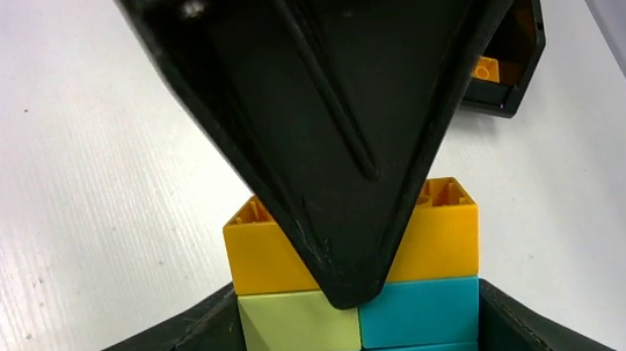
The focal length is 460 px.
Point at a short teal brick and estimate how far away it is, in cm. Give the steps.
Position in the image: (415, 312)
Edge pixels: (359, 318), (477, 308)
Size in pixels = √((477 − 359)² + (318 − 308)²) = 118 px
Physical size ≈ 3.1 cm
Distance from the camera = focal length × physical size / size in pixels = 460 × 3.1 / 118 = 12.1 cm
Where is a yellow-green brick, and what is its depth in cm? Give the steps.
Position in the image: (289, 323)
Edge pixels: (243, 328), (358, 319)
Size in pixels = √((358 − 243)² + (328 − 319)²) = 115 px
Physical size ≈ 3.2 cm
Distance from the camera = focal length × physical size / size in pixels = 460 × 3.2 / 115 = 12.8 cm
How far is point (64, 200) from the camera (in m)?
0.308
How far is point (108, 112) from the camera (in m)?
0.331
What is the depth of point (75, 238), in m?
0.304
